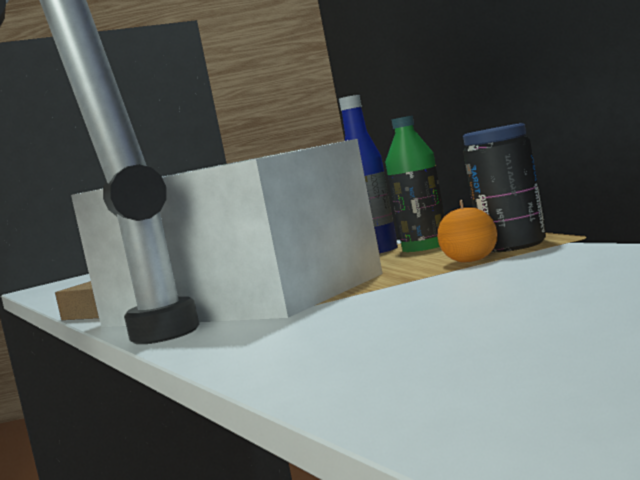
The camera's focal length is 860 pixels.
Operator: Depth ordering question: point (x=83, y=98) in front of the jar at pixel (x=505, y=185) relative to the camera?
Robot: yes
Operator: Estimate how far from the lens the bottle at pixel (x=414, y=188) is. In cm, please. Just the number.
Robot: 119.0
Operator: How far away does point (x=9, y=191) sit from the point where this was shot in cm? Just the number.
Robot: 172.2
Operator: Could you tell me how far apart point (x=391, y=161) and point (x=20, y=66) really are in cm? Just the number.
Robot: 91.0
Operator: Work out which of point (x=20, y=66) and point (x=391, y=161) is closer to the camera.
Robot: point (x=391, y=161)
